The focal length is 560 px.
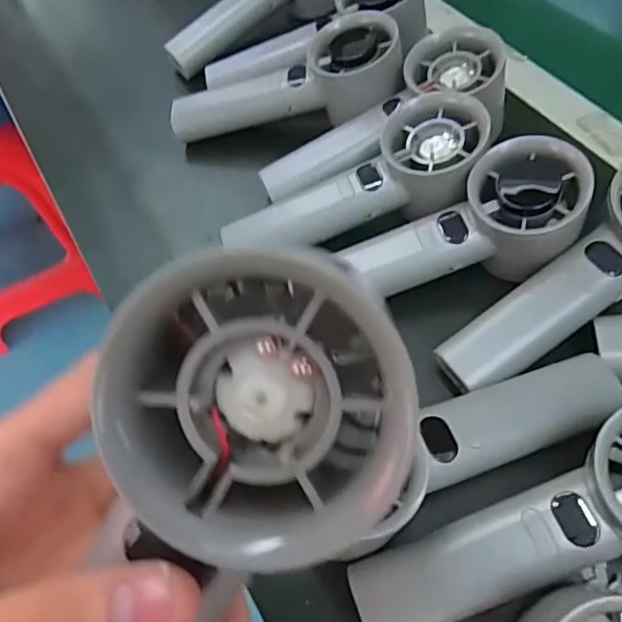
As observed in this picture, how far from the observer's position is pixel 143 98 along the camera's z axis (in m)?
0.530

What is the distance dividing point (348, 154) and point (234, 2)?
7.25 inches

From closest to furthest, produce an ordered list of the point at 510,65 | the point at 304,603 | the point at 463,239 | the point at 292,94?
the point at 304,603
the point at 463,239
the point at 292,94
the point at 510,65

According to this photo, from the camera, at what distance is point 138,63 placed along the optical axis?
0.570m

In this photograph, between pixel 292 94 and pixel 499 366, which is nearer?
pixel 499 366

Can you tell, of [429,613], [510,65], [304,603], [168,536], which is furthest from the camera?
[510,65]

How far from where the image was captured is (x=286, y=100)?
0.364 m

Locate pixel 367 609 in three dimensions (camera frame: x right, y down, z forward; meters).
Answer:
(0.022, 0.118, 0.224)

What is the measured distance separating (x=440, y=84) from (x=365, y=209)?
9.4 centimetres

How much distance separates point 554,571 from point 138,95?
0.507 metres

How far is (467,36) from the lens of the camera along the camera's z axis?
1.068 feet

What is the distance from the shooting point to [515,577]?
0.219m

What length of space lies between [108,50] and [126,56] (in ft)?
0.069

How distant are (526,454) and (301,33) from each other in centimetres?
31.0

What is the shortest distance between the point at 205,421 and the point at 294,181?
0.252 meters

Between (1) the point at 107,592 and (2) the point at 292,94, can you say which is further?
(2) the point at 292,94

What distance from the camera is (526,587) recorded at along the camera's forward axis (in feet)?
0.715

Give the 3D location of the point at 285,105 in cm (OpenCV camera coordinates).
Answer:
(-1.7, -13.4, 36.6)

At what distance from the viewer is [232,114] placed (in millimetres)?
376

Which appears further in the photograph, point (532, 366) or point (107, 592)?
point (532, 366)

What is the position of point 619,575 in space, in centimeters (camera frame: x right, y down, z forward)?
(13.0, 11.1, 23.8)

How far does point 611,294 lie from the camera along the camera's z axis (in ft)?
0.898

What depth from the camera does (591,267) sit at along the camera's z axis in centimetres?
27.1
